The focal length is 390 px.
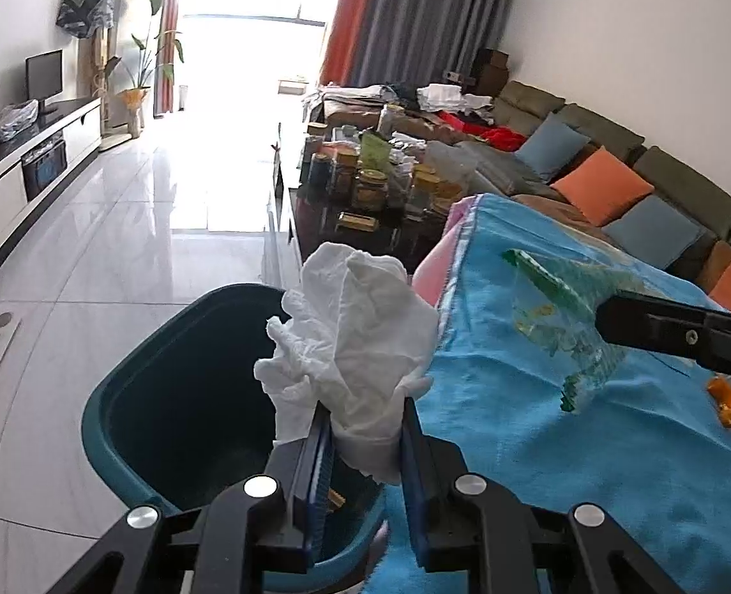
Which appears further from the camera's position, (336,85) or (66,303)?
(336,85)

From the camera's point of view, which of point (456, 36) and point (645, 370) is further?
point (456, 36)

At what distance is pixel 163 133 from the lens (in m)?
2.61

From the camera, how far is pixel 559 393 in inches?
8.13

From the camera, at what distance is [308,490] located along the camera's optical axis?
0.08 m

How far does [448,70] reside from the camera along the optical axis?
3.34 meters

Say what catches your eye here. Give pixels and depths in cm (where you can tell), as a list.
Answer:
- wrapper [562,315]
- sofa [690,185]: 144.3 cm
- orange peel [726,400]
- blue cloth [582,449]: 17.4 cm
- dark teal bin [179,411]
- crumpled white tissue [352,340]: 11.4 cm

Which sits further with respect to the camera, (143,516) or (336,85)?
(336,85)

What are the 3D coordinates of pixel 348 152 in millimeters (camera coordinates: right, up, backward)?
(-52, 442, -1146)

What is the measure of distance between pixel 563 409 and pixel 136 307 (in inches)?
51.30

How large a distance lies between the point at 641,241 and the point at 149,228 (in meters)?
2.25

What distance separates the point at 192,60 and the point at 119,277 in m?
2.94

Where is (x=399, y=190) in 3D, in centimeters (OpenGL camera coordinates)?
(9.8, 30.4, -108.9)

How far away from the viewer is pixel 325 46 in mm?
3006

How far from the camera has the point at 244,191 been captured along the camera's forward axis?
202.3cm

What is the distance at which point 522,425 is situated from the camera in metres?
0.18

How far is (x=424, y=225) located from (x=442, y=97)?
7.312ft

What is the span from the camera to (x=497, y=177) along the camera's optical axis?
1984 mm
